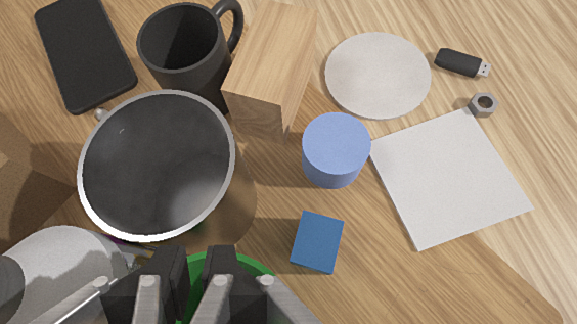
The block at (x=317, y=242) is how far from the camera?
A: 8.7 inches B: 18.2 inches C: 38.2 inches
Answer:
A
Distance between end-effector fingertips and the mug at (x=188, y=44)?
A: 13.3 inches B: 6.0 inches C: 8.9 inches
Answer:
C
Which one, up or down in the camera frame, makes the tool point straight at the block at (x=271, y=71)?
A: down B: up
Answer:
B
